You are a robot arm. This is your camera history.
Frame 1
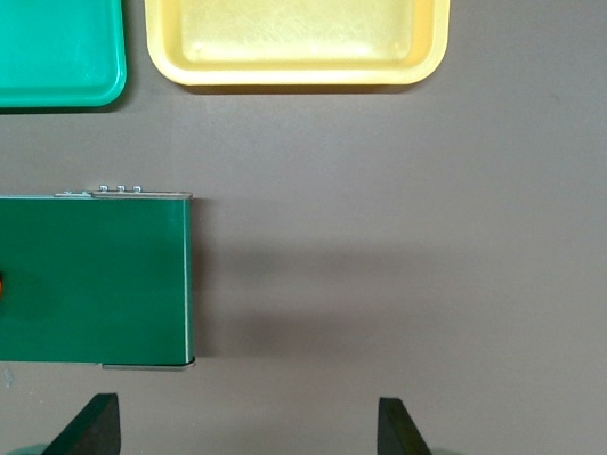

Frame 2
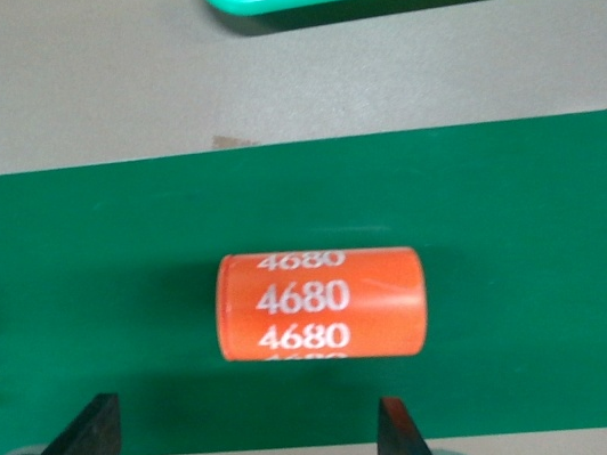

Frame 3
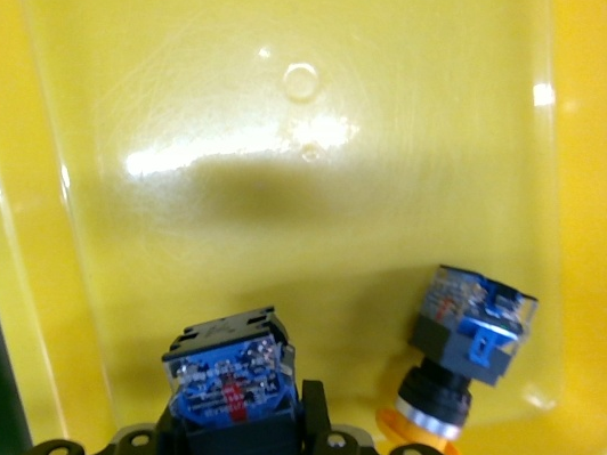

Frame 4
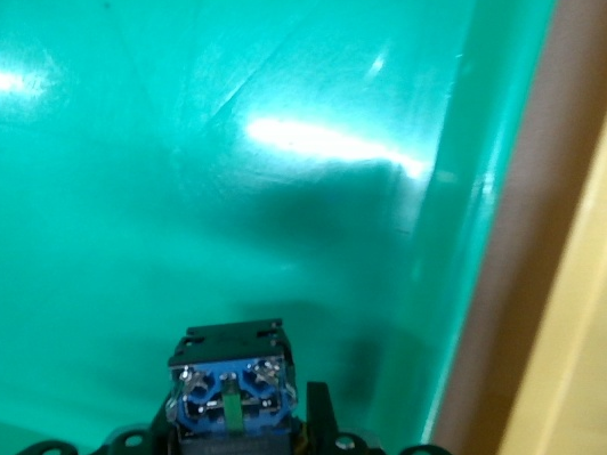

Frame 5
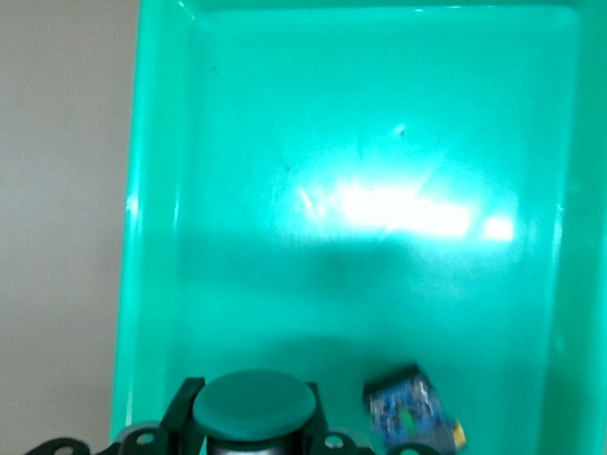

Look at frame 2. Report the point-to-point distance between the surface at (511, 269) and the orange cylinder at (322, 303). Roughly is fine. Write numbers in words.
Ninety-eight millimetres

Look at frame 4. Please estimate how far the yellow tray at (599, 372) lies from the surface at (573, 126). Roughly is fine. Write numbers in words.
Ninety-nine millimetres

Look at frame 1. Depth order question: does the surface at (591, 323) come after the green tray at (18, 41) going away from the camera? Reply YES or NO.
YES

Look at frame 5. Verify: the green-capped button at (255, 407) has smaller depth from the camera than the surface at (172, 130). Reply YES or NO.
YES

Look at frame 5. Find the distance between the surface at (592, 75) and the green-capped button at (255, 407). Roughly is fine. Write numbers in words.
Two hundred twenty-nine millimetres

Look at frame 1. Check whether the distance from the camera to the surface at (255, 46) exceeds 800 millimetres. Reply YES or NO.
NO

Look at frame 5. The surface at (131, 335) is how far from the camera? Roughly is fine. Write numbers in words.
Two hundred forty-one millimetres

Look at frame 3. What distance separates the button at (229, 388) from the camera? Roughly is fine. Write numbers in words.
One hundred twenty-nine millimetres

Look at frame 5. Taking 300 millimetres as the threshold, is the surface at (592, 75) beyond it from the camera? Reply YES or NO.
NO

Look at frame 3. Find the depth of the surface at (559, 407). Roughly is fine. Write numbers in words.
Two hundred sixteen millimetres

